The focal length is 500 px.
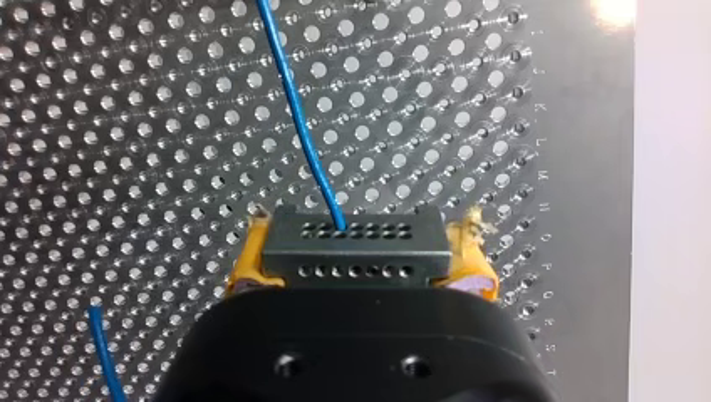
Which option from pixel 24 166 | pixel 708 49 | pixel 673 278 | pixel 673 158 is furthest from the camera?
pixel 24 166

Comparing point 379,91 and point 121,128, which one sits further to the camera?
point 121,128

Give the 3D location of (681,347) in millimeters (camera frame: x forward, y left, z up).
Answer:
(333, -216, -93)

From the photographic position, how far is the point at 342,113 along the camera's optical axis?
0.303 metres

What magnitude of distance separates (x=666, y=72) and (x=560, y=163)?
0.073m

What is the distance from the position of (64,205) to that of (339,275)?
31.1 centimetres

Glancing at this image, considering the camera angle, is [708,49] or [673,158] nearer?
[708,49]

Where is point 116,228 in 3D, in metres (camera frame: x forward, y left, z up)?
(0.354, 0.167, -0.016)

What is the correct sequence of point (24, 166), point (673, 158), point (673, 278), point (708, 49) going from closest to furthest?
point (708, 49), point (673, 158), point (673, 278), point (24, 166)

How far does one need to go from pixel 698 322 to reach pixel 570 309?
84 mm

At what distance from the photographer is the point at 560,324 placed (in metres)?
0.329

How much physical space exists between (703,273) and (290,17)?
296 mm

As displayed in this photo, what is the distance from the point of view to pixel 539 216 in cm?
30.7

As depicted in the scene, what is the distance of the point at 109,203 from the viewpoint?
13.70 inches

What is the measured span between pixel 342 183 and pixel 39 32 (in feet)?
0.690

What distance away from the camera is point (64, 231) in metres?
0.362

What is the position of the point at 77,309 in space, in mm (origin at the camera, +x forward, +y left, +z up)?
(385, 211, -78)

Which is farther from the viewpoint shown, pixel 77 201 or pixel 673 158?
pixel 77 201

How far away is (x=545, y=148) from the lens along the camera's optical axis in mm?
292

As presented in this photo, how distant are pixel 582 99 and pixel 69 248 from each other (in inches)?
14.03

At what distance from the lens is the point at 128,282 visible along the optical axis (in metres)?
0.369

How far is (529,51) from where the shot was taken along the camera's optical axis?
0.905 feet

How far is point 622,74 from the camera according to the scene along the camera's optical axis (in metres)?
0.273
